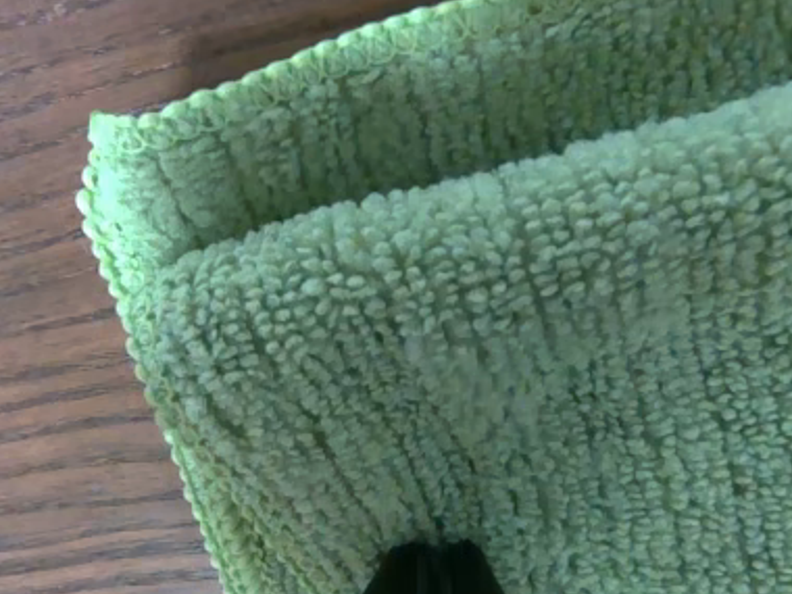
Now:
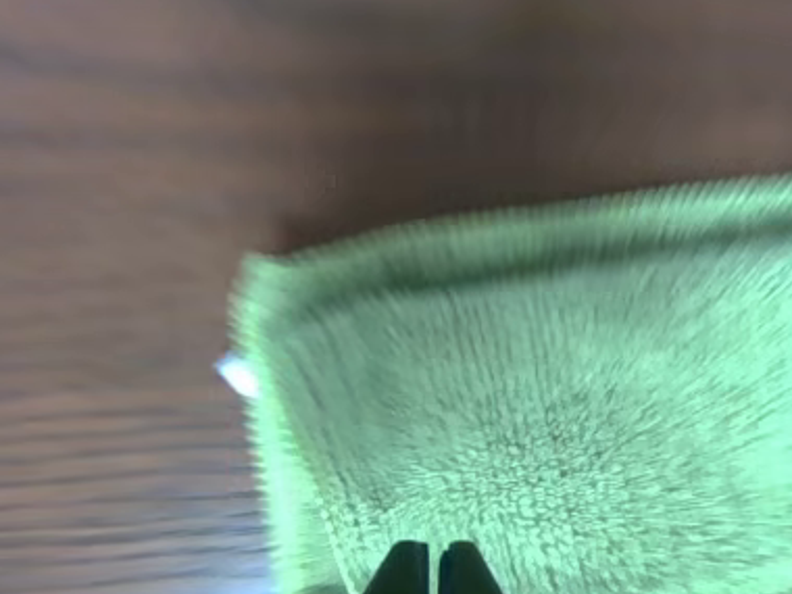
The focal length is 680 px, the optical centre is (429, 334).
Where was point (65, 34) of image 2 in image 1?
out of view
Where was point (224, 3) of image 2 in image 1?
out of view
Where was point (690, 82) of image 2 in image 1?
out of view
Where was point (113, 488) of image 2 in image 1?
[1, 499]
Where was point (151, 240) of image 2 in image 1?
out of view
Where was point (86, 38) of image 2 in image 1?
out of view
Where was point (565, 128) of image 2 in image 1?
out of view
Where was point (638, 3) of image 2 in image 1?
out of view
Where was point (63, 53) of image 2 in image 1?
out of view
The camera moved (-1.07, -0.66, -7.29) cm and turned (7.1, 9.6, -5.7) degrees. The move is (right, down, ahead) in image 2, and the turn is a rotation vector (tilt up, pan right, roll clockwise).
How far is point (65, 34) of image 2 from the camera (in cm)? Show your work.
Same point in image 1: out of view, so can't triangulate
Depth by eye: about 16.0 cm
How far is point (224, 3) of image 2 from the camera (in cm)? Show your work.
Same point in image 1: out of view, so can't triangulate
Depth by eye: about 16.0 cm
